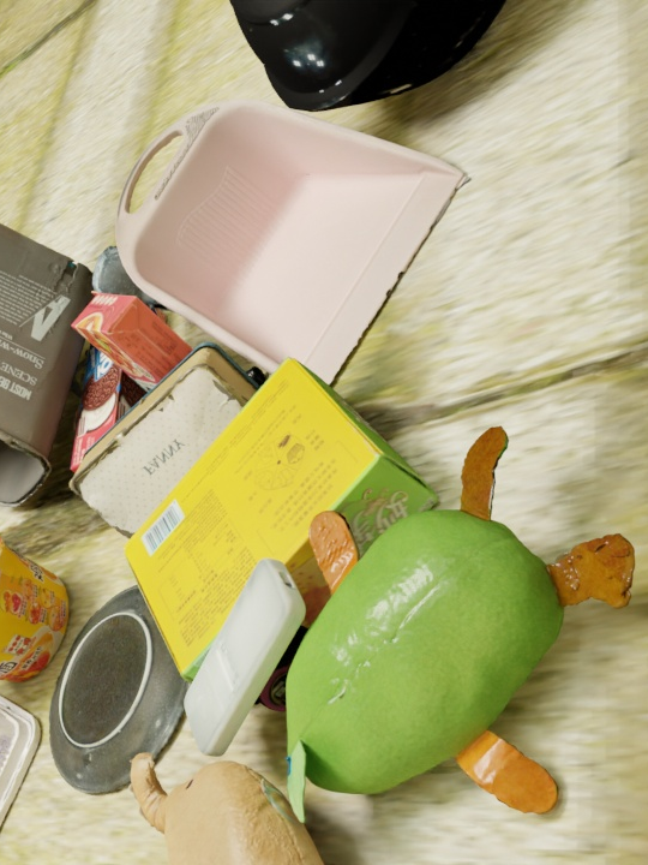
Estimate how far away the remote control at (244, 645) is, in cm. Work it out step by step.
Edge pixels: (290, 574), (194, 740)
Physical span across the line of sight ≈ 12.4 cm
Span in pixels = sqrt((290 - 194)^2 + (740 - 574)^2) = 192 px
Focal length ≈ 1100 px
Depth = focal length * physical span / span in pixels = 1100 * 12.4 / 192 = 71.0 cm
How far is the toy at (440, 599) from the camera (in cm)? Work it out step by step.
Edge pixels: (497, 427), (497, 800)
Physical span across the line of sight ≈ 21.9 cm
Span in pixels = 800 - 427 = 373 px
Depth = focal length * physical span / span in pixels = 1100 * 21.9 / 373 = 64.6 cm
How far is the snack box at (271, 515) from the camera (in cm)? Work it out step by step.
Edge pixels: (173, 659), (397, 451)
Physical span across the line of sight ≈ 22.5 cm
Span in pixels = sqrt((397 - 173)^2 + (659 - 451)^2) = 306 px
Depth = focal length * physical span / span in pixels = 1100 * 22.5 / 306 = 80.9 cm
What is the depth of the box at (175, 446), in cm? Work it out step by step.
Edge pixels: (228, 355), (94, 510)
Physical span across the line of sight ≈ 17.2 cm
Span in pixels = sqrt((228 - 94)^2 + (510 - 355)^2) = 205 px
Depth = focal length * physical span / span in pixels = 1100 * 17.2 / 205 = 92.3 cm
